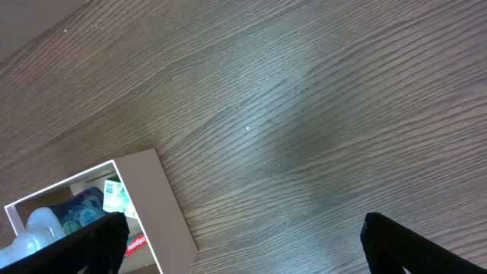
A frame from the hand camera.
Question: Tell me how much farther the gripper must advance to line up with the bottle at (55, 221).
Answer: 17.9 cm

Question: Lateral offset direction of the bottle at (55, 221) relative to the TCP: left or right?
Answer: Left

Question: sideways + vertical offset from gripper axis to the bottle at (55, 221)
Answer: Left by 25.3 cm, down by 17.1 cm

